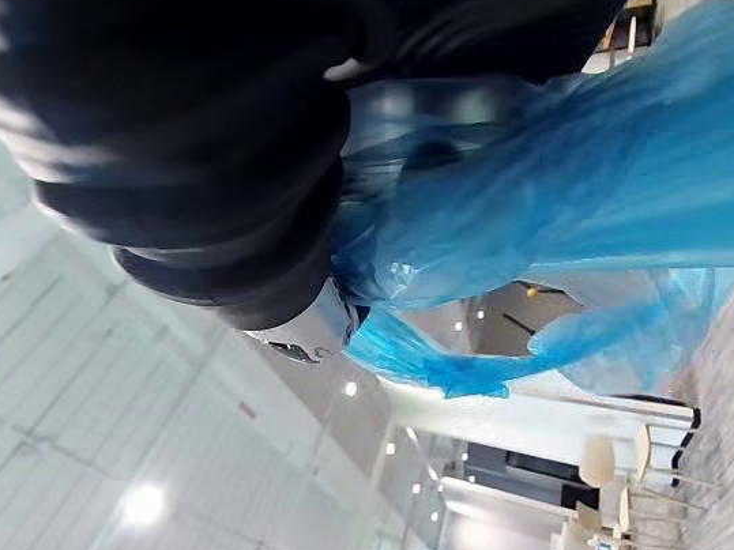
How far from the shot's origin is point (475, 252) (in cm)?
9.7

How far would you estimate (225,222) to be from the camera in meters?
0.063

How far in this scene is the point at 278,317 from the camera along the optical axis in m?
0.099

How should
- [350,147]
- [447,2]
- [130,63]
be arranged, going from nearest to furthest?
[130,63], [447,2], [350,147]

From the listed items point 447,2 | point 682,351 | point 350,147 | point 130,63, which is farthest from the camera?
point 682,351

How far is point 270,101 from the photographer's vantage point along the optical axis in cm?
5.9

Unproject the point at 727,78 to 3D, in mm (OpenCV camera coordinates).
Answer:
(76, -41, 90)

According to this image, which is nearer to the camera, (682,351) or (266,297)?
(266,297)

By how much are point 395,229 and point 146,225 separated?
0.057 metres

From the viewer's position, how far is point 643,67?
87 millimetres

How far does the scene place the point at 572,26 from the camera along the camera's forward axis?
0.275 ft

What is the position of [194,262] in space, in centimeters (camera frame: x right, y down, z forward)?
(-3.4, -0.3, 7.9)

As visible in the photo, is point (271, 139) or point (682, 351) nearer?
point (271, 139)

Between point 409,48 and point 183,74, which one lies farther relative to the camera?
point 409,48

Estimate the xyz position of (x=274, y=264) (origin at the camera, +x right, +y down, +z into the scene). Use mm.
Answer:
(-18, -2, 81)

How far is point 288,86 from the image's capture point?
6.0 cm

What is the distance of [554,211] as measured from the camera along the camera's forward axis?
0.296 feet

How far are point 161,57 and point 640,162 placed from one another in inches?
3.40

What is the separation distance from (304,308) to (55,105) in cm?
6.6

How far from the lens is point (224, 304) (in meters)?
0.085

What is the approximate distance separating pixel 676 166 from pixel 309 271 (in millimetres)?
78

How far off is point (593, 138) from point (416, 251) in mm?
42
